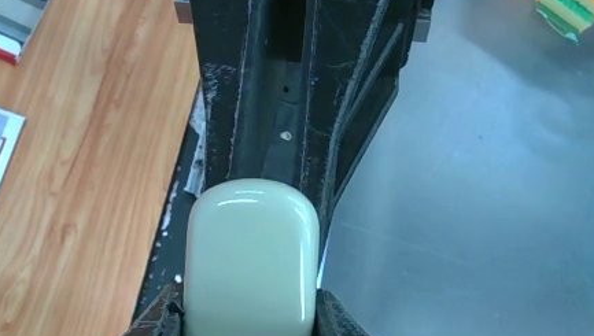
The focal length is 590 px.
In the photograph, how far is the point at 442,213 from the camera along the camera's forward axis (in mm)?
537

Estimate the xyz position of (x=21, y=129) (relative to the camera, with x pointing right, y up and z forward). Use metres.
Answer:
(-0.186, 0.026, 0.392)

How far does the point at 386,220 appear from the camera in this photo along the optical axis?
50.5 centimetres

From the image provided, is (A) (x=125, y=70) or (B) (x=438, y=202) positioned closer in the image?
(A) (x=125, y=70)

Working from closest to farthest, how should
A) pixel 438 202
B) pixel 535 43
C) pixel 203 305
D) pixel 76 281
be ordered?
pixel 203 305 → pixel 76 281 → pixel 438 202 → pixel 535 43

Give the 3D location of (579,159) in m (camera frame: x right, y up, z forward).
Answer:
(0.298, 0.007, 0.652)

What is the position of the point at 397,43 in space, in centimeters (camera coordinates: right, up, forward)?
(2.7, 3.3, 16.6)

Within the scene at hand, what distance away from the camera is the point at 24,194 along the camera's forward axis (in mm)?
380

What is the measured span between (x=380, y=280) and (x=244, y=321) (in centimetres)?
37.8

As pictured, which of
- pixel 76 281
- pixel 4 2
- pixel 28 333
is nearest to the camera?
pixel 28 333

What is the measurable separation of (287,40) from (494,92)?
1.676ft

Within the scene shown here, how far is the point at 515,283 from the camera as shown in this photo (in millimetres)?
547

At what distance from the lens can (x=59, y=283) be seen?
0.37 m

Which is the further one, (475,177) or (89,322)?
(475,177)

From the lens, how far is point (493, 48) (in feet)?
2.14

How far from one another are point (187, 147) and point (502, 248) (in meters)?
0.31

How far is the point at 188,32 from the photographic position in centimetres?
48.7

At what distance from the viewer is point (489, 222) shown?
1.834 ft

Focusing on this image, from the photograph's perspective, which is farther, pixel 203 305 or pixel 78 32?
pixel 78 32

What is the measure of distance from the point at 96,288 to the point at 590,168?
1.737 feet

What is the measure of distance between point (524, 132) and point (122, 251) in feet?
1.41

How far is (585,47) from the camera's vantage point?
73.2cm

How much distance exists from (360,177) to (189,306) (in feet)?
1.31
